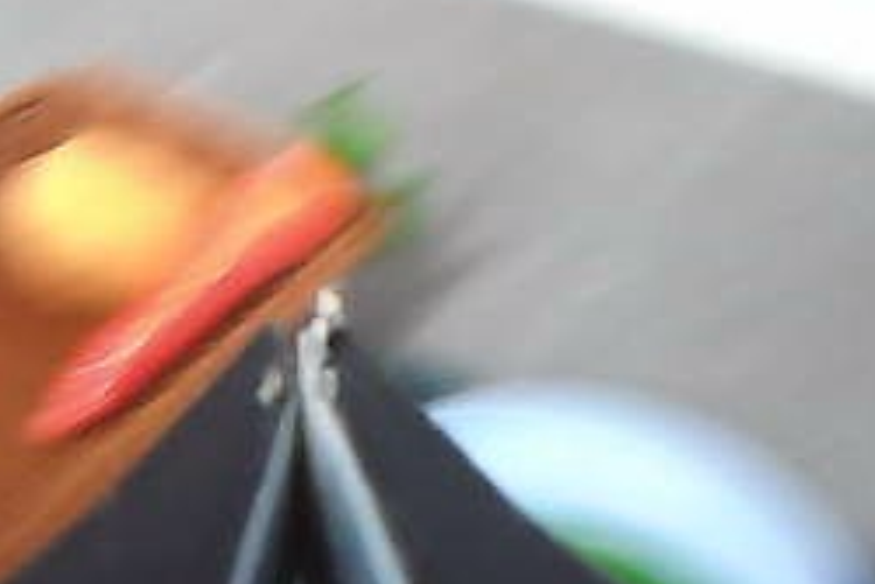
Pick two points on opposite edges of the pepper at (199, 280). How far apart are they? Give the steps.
Real size: about 15.6 cm
Opposite edges: (26, 430), (337, 163)
Size in pixels = sqrt((337 - 26)^2 + (430 - 163)^2) = 410 px
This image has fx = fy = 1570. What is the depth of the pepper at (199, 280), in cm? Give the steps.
Distance from the camera = focal length * real size / size in pixels = 1570 * 15.6 / 410 = 59.7 cm
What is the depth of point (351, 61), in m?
0.84
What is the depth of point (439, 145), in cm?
77.3
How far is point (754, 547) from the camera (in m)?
0.54
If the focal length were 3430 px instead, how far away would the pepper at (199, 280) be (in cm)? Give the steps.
Distance from the camera = focal length * real size / size in pixels = 3430 * 15.6 / 410 = 130.5 cm
